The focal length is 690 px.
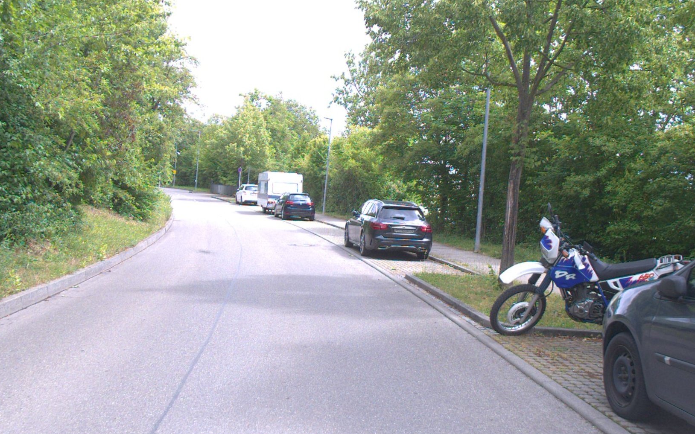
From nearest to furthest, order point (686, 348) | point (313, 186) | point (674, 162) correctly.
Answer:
point (686, 348)
point (674, 162)
point (313, 186)

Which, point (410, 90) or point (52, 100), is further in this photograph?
point (410, 90)

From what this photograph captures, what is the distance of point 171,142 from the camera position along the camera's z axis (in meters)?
27.3

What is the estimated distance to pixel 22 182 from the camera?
1007cm

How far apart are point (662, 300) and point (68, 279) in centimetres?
902

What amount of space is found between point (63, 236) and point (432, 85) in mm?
7833

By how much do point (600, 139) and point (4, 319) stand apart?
45.5ft

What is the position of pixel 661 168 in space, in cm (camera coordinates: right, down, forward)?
(703, -104, 1550)

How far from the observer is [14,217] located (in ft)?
31.7

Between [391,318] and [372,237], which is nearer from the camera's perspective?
[391,318]

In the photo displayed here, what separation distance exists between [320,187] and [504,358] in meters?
44.7

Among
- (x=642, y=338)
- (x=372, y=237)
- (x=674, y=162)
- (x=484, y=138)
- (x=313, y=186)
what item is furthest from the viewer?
(x=313, y=186)

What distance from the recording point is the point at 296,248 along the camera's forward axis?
2041 centimetres

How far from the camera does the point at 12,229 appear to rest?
1020cm

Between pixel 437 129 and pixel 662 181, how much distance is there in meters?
11.3

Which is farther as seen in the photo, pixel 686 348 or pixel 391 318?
pixel 391 318

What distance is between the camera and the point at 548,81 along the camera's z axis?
11.8 metres

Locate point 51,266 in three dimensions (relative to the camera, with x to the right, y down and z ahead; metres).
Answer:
(-4.71, 0.75, 10.93)

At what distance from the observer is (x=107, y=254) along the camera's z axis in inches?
547

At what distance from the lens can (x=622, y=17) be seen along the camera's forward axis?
30.2 feet

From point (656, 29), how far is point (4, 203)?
10.4 metres

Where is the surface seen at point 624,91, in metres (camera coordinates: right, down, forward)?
(4.12, -1.77, 10.26)

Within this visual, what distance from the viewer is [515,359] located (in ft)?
22.1
